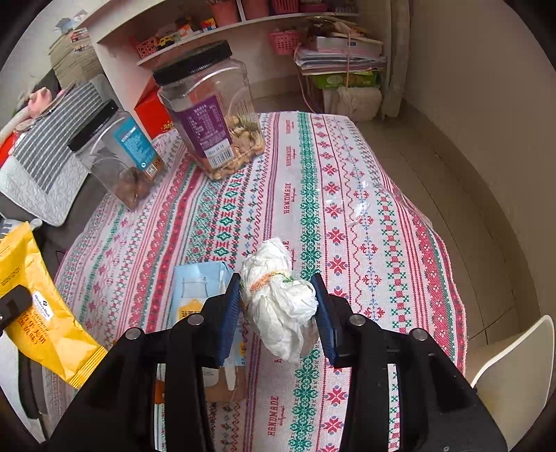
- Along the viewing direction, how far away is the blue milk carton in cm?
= 15.8
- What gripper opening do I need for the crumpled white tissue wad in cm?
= 3.4
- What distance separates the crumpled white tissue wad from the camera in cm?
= 9.2
